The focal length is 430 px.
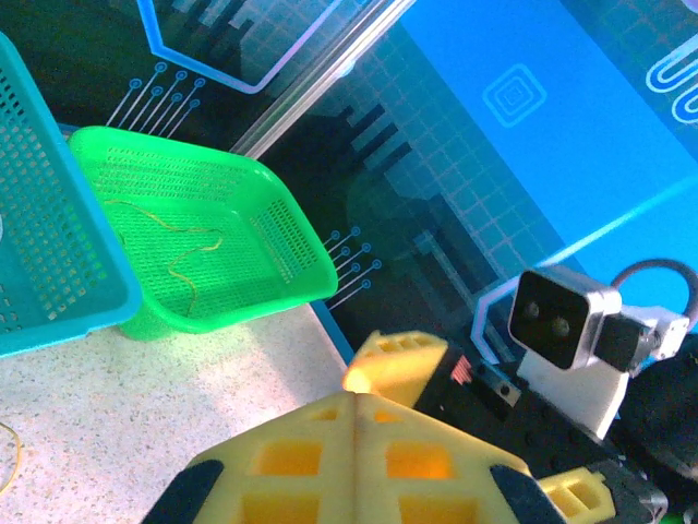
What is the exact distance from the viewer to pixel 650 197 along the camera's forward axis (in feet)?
1.92

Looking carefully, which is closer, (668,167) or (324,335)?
(668,167)

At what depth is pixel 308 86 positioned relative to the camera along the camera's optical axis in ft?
2.55

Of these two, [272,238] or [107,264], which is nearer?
[107,264]

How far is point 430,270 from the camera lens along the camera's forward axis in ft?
2.42

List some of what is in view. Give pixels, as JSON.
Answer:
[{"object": "single yellowish cable", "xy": [207, 248]}]

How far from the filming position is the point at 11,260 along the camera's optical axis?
40.1cm

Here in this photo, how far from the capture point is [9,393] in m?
0.35

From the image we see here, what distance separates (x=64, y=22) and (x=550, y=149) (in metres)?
0.65

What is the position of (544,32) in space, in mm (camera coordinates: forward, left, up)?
(624, -291, 340)

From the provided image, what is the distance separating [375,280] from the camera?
784mm

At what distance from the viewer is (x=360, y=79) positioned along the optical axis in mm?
763

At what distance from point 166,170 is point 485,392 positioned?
50.9cm

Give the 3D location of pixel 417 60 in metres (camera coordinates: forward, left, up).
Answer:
(0.715, -0.115, 0.339)

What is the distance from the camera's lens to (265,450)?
6.9 centimetres

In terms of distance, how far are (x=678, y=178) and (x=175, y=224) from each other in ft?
2.30

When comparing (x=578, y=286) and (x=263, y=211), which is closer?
(x=578, y=286)

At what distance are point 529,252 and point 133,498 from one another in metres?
0.60
